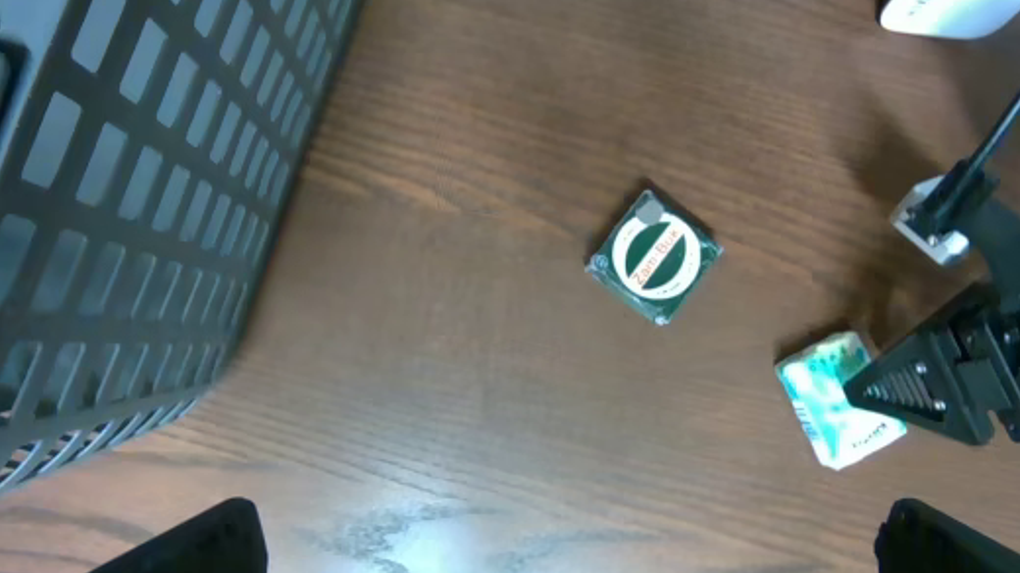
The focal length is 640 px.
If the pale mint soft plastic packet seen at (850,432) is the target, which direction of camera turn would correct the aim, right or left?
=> right
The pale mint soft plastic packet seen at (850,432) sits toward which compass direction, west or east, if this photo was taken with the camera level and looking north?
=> east
